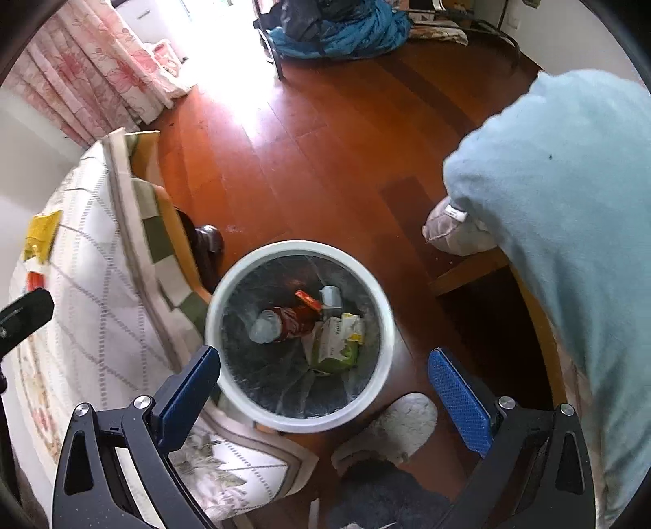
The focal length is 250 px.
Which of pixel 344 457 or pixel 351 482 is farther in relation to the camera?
pixel 344 457

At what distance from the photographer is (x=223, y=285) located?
31.8 centimetres

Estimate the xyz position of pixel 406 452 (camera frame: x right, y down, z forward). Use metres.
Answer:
(0.170, 0.356, 0.402)

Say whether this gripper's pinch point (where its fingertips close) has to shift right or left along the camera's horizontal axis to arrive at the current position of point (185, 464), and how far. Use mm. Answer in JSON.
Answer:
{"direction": "left", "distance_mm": 145}

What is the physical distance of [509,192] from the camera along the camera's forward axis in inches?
4.27

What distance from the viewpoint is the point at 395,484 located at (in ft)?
0.766

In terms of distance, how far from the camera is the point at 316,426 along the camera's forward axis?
0.265m

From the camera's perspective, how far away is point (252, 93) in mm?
755

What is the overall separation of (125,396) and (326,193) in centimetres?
59.4

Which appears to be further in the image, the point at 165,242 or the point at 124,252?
the point at 165,242

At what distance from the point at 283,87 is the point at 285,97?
7.5 cm

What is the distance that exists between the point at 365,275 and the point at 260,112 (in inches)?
30.10

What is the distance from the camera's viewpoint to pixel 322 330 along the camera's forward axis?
46.2cm

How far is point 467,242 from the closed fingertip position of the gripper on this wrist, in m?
0.217

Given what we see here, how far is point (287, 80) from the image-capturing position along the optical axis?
747mm

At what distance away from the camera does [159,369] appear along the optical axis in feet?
0.744

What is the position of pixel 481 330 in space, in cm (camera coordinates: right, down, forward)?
(37.6, 12.6, 50.2)

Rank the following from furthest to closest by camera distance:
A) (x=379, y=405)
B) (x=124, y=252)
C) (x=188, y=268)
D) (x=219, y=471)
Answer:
(x=379, y=405) > (x=188, y=268) > (x=124, y=252) > (x=219, y=471)

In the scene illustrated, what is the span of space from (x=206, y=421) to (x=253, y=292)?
0.661 feet

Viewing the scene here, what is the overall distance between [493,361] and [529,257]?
1.716ft

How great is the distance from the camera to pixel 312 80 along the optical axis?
72.9cm

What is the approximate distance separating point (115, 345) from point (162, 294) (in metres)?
0.127

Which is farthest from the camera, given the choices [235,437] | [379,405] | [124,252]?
[379,405]

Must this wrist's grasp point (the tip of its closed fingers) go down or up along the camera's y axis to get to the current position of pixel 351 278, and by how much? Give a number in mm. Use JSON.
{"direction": "up", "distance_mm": 36}

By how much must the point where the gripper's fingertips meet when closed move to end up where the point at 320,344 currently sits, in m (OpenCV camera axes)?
(-0.005, 0.084, 0.316)

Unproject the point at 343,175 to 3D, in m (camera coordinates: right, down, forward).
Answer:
(0.053, -0.269, 0.623)
